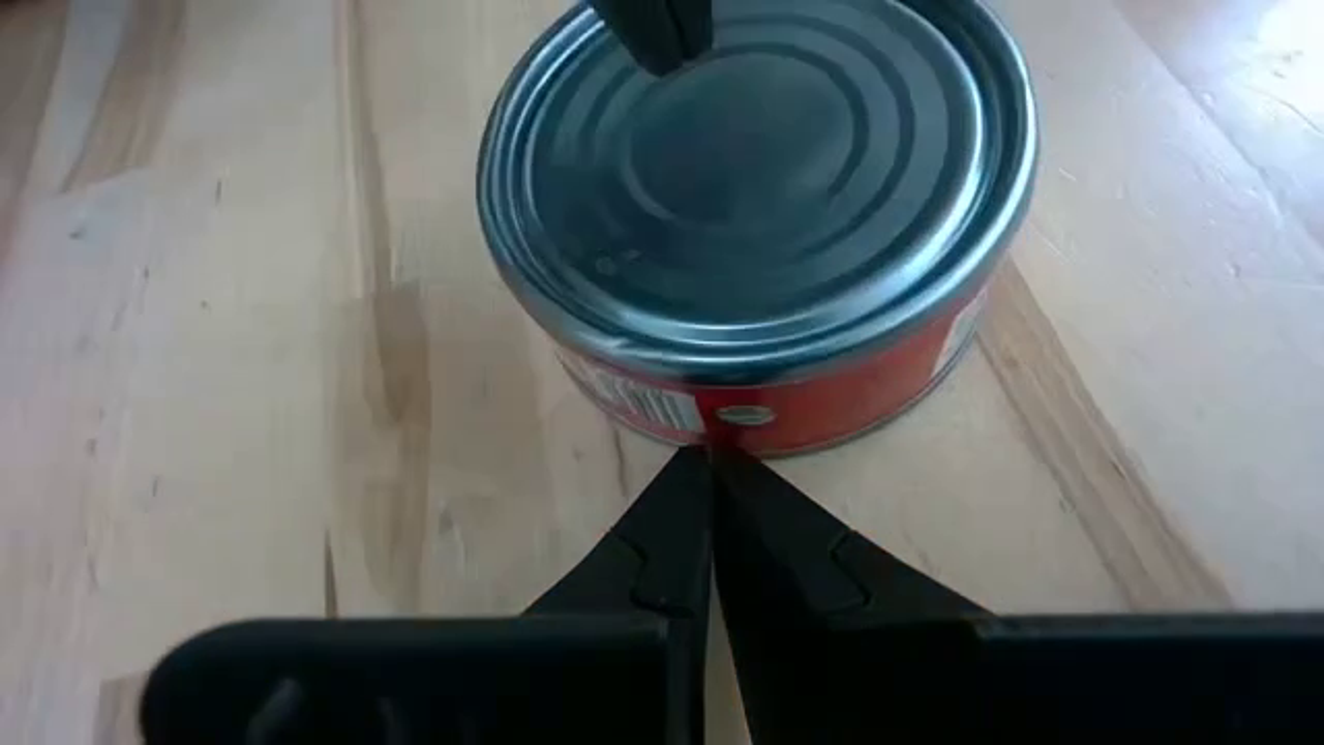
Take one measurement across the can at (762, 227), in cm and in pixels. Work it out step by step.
Real size ≈ 6.7 cm
Edges: (483, 227), (1014, 227)
Apparent size = 1014 - 483 = 531 px
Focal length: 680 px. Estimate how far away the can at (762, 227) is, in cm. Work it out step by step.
Depth = focal length * real size / apparent size = 680 * 6.7 / 531 = 8.6 cm
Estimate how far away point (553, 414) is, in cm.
11.2
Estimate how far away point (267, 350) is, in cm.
12.9
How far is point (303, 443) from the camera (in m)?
0.118
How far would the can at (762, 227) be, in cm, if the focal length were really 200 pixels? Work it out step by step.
Depth = focal length * real size / apparent size = 200 * 6.7 / 531 = 2.5 cm
